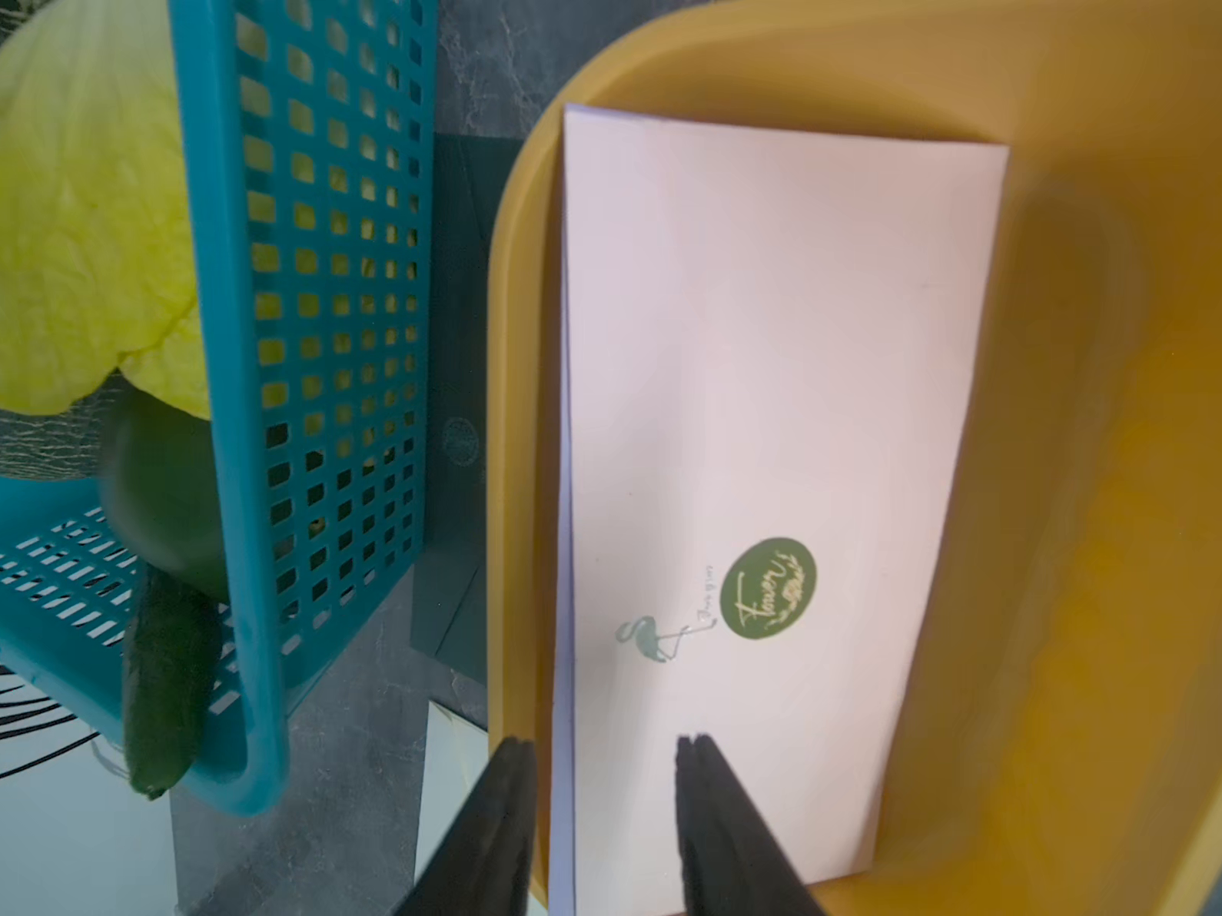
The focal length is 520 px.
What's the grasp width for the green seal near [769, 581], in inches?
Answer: 1.2 in, roughly.
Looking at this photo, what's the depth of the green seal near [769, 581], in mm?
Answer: About 146 mm.
